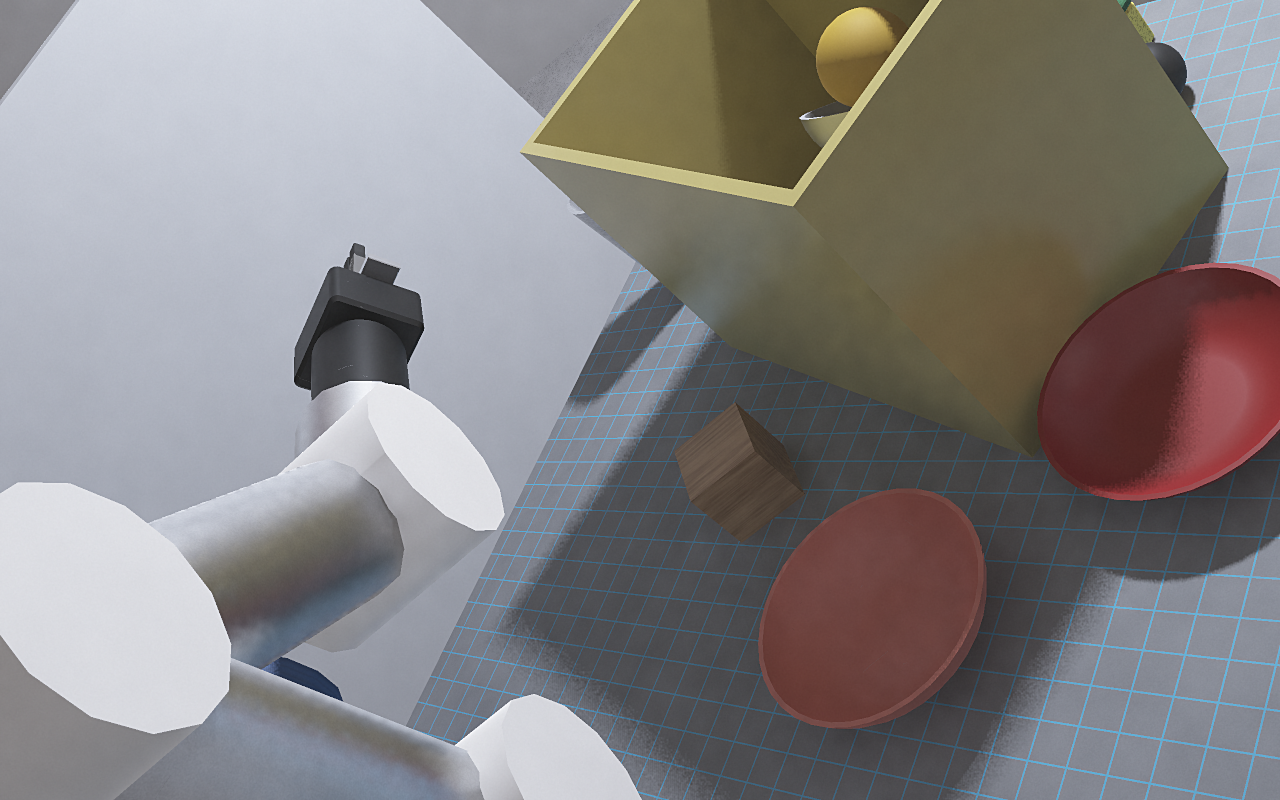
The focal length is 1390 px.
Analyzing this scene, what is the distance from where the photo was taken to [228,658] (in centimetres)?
44.5

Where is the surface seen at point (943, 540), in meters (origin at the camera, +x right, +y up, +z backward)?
(0.162, -0.075, -0.743)

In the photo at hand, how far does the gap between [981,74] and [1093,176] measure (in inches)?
3.86

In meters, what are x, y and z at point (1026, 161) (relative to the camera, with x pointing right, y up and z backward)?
(0.195, 0.120, -0.701)

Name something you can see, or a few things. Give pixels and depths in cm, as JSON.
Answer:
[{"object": "ball", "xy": [856, 50], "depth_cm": 76.9}]

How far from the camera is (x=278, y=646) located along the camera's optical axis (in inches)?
21.25

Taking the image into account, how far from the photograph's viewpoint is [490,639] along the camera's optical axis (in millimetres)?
1001

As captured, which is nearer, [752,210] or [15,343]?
[752,210]

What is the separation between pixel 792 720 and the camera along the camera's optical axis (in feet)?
2.504

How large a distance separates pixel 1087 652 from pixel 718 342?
1.384ft

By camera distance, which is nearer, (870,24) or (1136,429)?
(1136,429)

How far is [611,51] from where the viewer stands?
35.23 inches

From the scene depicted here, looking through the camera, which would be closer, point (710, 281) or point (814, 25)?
point (710, 281)

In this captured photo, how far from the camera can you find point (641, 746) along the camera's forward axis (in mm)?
832

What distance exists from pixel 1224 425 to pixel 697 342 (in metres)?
0.437

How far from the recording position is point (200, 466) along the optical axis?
3.659ft

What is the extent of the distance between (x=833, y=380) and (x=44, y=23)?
2.982 meters

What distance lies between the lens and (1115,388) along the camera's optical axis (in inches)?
28.90
